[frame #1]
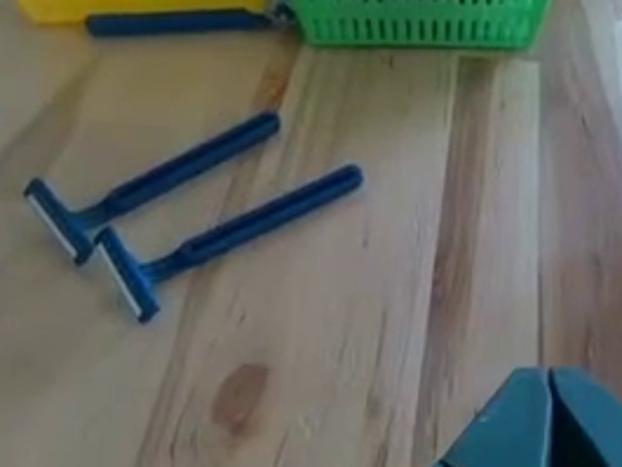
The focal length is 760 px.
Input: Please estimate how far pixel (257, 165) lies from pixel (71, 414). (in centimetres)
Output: 14.0 centimetres.
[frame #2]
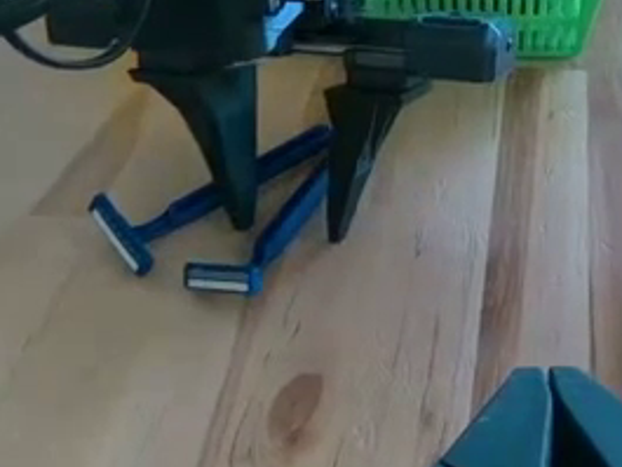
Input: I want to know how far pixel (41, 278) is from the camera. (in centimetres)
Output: 36.0 centimetres.
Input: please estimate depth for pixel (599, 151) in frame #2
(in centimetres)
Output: 35.9 centimetres.
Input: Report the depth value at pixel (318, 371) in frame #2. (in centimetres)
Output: 30.0 centimetres.
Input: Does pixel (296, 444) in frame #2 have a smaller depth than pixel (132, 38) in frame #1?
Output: Yes.
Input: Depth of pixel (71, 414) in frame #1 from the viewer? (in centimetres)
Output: 29.6 centimetres.
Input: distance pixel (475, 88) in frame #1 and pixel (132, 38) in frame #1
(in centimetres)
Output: 19.5 centimetres.
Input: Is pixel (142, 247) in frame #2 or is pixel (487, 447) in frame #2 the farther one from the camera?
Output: Pixel (142, 247) in frame #2.
